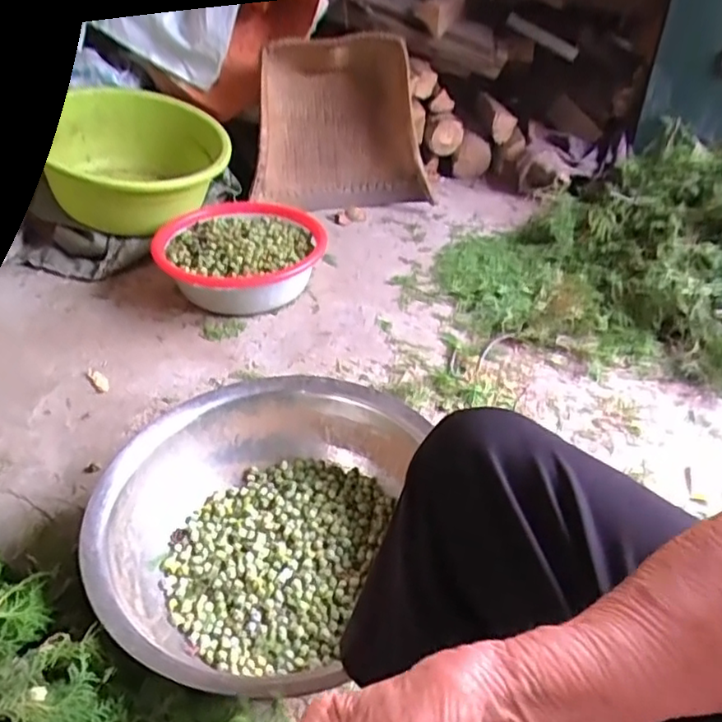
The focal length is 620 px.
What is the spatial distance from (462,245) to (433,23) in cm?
58.5

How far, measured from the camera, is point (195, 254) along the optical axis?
4.145ft

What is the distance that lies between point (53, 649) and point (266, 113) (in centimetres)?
127.0

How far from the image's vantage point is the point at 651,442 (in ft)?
3.393

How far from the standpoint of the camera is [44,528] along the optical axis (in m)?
0.829

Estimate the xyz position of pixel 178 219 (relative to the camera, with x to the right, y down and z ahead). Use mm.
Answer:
(-396, -305, 1343)

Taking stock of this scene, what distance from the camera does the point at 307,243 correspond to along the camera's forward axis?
1.325 meters

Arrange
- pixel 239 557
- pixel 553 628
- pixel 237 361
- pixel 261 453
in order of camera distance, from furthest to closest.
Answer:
1. pixel 237 361
2. pixel 261 453
3. pixel 239 557
4. pixel 553 628

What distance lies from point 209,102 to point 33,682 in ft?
4.486

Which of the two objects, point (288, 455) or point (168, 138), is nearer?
point (288, 455)

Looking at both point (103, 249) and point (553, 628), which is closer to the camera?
point (553, 628)

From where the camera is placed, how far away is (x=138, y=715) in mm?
595

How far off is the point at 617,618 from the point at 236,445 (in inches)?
27.82

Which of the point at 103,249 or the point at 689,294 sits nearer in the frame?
the point at 689,294

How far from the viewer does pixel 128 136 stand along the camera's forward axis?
1499mm

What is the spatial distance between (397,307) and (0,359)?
0.767 meters

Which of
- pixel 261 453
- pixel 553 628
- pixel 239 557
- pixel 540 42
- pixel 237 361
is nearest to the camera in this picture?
pixel 553 628

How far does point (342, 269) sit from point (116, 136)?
0.643 metres

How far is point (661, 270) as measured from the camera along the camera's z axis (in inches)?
48.90

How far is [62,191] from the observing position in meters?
1.332

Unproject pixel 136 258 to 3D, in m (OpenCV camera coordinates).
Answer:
(-0.498, -0.228, 1.380)

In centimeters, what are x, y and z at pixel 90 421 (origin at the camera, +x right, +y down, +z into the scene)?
(-45.2, 10.1, 103.8)

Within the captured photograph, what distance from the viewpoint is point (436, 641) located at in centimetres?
47.2
